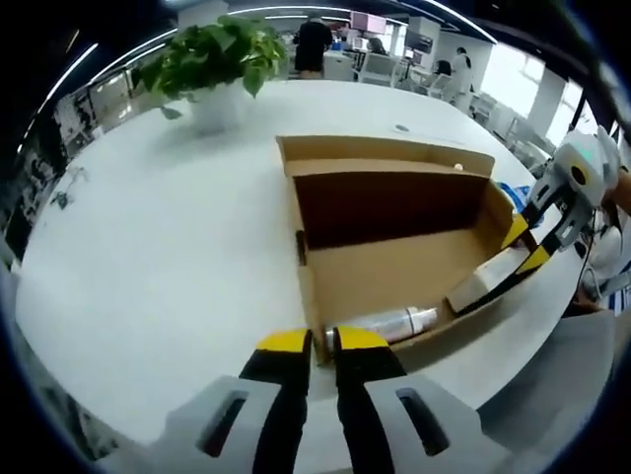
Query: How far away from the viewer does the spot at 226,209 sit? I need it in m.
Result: Roughly 0.270 metres.
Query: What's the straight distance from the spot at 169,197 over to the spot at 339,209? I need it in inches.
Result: Roughly 11.4 inches.
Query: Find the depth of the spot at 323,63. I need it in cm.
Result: Roughly 209.7 centimetres.
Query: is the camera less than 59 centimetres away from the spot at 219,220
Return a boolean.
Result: True
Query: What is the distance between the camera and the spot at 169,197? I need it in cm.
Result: Roughly 28.0 centimetres.
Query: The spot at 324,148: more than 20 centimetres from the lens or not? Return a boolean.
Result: True
